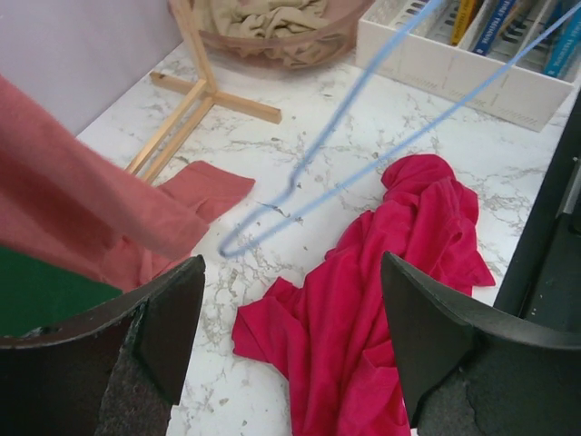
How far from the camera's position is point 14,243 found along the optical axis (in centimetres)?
23.9

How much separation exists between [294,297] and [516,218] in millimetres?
323

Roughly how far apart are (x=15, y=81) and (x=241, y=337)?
0.50m

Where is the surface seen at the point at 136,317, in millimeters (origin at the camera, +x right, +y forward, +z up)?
(-39, 87, -24)

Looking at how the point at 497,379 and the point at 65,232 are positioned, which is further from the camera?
the point at 65,232

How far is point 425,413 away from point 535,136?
588mm

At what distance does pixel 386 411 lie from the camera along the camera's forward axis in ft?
1.18

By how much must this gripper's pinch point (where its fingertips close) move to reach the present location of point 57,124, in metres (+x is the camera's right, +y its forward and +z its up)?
(-0.148, 0.072, 0.078)

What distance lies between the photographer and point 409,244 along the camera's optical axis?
423mm

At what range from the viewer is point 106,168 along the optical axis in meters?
0.26

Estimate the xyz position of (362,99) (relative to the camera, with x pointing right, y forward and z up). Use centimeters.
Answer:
(11.5, 61.0, 20.6)

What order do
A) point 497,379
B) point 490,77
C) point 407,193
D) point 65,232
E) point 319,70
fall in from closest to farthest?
point 497,379 < point 65,232 < point 407,193 < point 490,77 < point 319,70

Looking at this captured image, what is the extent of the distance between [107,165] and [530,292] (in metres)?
0.48

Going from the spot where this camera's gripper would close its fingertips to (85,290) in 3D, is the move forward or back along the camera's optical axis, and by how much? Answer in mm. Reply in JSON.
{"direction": "forward", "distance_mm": 114}

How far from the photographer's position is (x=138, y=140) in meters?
0.61

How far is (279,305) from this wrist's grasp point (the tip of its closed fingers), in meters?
0.28

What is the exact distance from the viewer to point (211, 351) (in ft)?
1.43

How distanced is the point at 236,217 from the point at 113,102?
364 mm

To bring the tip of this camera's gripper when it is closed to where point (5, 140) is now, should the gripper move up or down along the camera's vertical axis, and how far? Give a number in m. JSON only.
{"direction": "up", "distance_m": 0.066}

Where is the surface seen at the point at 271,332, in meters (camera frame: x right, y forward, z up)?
(-0.027, 0.405, -0.129)

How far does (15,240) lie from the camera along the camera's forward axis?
0.784 ft

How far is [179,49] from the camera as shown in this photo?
719mm

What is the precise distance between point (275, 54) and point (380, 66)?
0.19 metres

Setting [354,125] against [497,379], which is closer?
[497,379]

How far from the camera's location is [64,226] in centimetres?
28.2

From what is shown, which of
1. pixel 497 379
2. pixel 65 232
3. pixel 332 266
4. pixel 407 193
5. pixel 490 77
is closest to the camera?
pixel 497 379

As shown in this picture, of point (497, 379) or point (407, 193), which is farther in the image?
point (407, 193)
